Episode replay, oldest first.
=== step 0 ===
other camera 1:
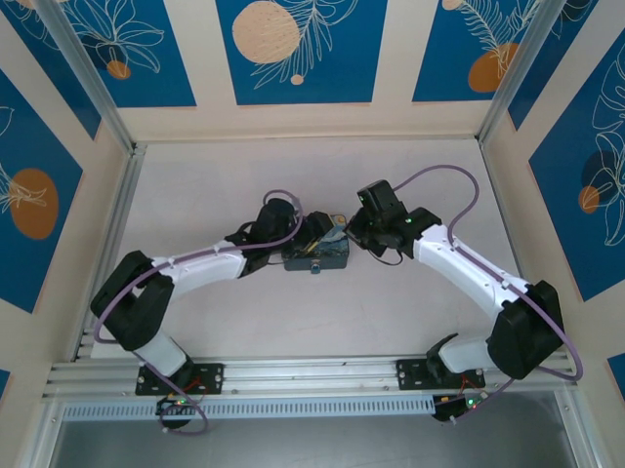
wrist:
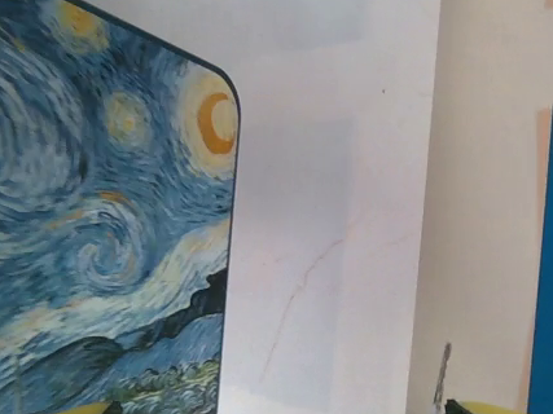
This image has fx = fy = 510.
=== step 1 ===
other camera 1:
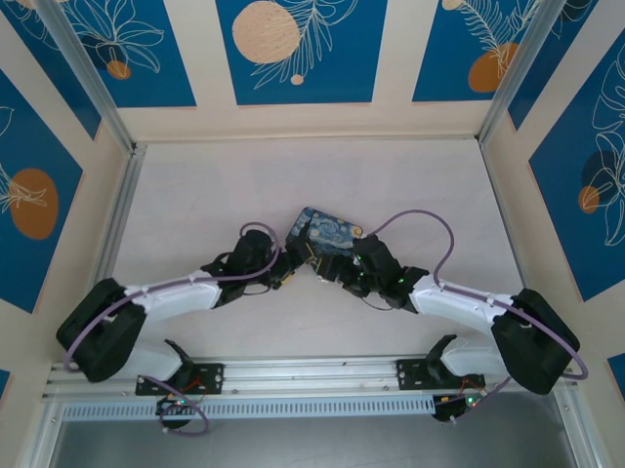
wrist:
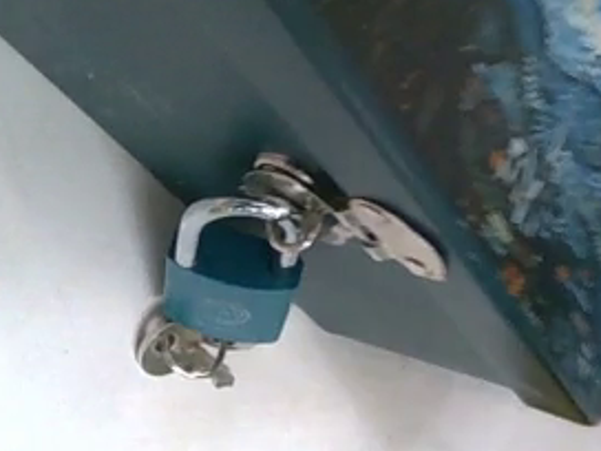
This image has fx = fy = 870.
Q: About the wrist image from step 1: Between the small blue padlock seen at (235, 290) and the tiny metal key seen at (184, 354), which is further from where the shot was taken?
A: tiny metal key
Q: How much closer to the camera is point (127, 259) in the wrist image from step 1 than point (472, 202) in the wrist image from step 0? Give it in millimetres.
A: 456
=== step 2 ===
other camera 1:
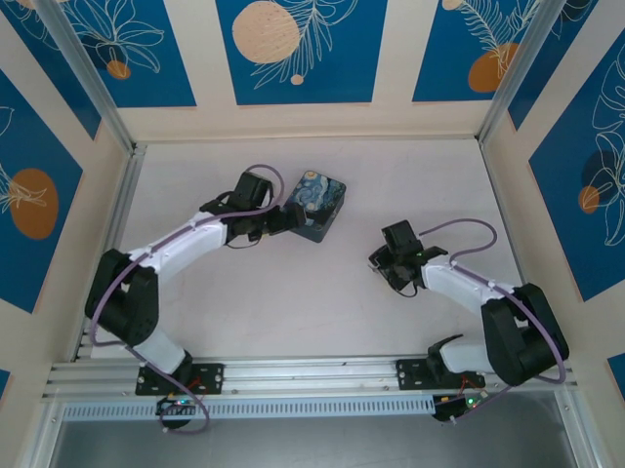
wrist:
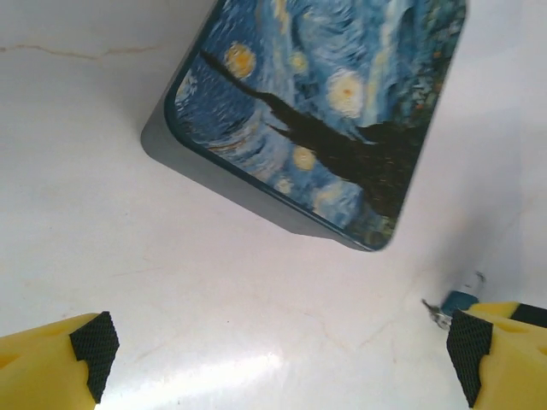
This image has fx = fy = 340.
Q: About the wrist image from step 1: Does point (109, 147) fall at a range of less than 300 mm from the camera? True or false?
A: true
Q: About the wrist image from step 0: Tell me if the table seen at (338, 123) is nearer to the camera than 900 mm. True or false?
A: true
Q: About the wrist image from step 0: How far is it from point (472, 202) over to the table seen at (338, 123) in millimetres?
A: 300
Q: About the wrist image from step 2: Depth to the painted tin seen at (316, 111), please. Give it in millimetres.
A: 150
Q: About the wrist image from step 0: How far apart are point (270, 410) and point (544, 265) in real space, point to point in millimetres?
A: 402
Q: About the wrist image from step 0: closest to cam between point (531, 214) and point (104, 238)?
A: point (104, 238)
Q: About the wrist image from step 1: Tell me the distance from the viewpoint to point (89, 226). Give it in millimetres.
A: 166
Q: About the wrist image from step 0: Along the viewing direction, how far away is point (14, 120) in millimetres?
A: 108
